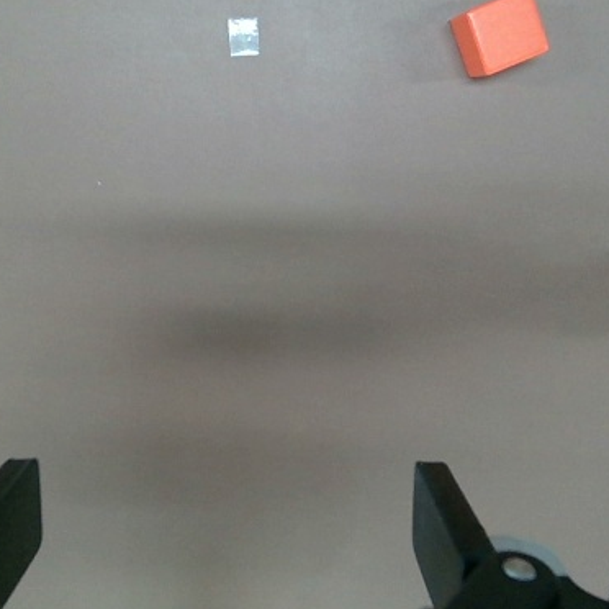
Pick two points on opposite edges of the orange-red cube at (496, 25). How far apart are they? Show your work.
Actual span ≈ 5.2 cm
Opposite edges: (487, 1), (513, 67)
Span in the image = √((513 - 487)² + (67 - 1)²) = 71 px
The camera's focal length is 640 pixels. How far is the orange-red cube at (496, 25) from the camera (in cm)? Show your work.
Distance = focal length × actual span / span in the image = 640 × 5.2 / 71 = 46.9 cm
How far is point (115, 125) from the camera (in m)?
0.534
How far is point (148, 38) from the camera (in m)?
0.519
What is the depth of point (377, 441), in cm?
58.6
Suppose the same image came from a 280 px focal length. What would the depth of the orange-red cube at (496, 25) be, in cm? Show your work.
Distance = focal length × actual span / span in the image = 280 × 5.2 / 71 = 20.5 cm
